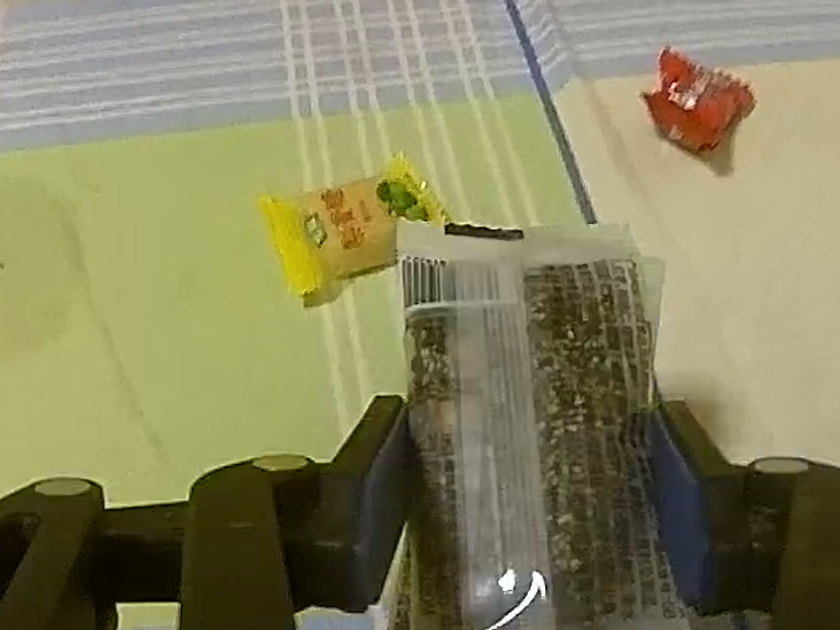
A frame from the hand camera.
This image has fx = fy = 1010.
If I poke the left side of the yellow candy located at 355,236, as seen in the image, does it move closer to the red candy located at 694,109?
yes
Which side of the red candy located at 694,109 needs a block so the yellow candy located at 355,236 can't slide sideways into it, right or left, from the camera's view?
left
